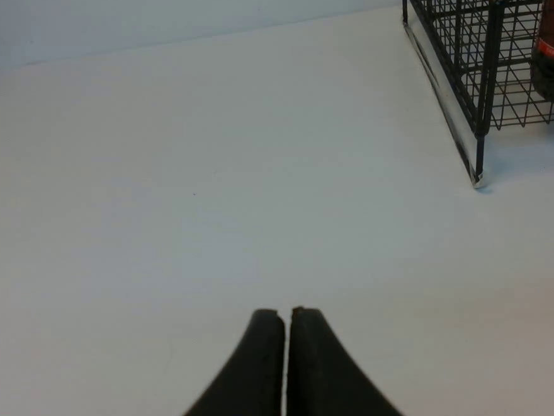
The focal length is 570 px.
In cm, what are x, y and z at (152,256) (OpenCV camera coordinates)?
(-7.3, 2.8, 33.4)

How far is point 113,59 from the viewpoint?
0.543 metres

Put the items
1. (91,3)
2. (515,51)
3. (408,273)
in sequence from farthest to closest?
(91,3) > (515,51) > (408,273)

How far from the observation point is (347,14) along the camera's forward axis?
0.547 metres

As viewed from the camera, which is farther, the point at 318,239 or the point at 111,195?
the point at 111,195

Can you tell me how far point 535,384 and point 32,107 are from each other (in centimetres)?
43.8

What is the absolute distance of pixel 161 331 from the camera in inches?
11.49

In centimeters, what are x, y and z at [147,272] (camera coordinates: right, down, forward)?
(-7.4, 3.7, 32.5)

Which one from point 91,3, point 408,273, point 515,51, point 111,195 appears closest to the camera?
point 408,273

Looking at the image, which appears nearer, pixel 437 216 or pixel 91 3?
pixel 437 216

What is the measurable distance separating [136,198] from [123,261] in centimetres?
5.8

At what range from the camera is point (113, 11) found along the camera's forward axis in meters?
0.532

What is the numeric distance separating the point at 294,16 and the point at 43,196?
29.4 centimetres

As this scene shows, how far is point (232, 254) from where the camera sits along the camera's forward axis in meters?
0.326

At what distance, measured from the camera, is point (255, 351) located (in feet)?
0.310

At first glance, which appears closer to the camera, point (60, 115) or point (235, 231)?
point (235, 231)

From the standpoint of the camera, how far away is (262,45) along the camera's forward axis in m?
0.523

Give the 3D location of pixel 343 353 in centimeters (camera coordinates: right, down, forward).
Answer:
(1.1, 2.4, 9.5)

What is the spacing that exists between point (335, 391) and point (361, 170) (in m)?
0.294

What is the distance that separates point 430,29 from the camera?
0.412m

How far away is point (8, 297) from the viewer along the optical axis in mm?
325

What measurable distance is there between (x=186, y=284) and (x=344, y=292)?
0.287 ft

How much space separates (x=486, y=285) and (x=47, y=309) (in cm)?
23.4
